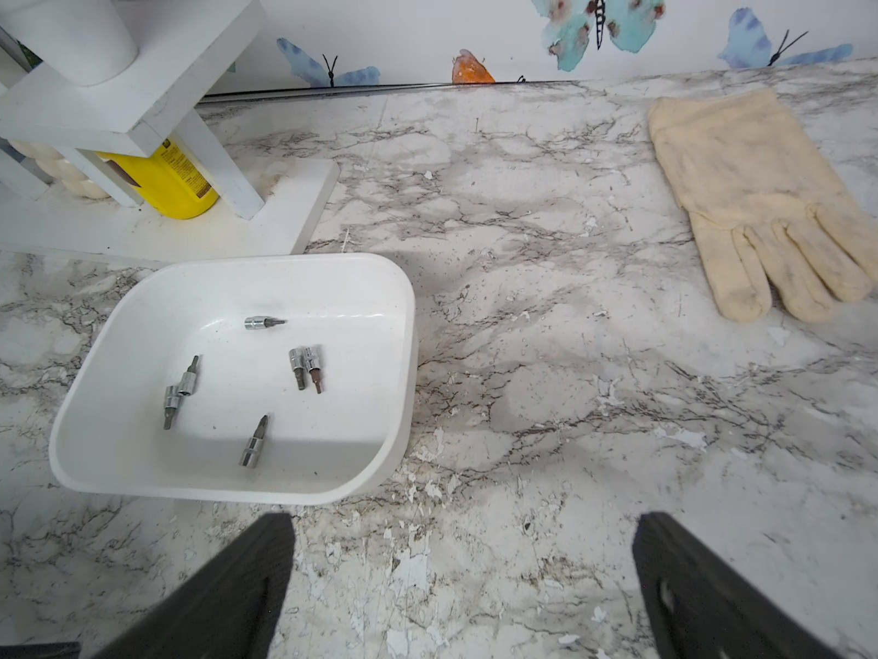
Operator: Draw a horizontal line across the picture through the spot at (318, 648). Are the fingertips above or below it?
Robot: above
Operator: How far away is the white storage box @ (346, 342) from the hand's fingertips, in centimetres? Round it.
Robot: 24 cm
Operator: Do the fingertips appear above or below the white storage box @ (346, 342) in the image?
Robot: below
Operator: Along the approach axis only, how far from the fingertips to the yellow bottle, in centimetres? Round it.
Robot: 31 cm
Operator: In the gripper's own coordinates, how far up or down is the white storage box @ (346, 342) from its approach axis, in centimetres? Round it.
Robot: down by 7 cm
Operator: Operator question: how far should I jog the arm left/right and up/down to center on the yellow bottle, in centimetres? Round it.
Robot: left by 27 cm / up by 5 cm
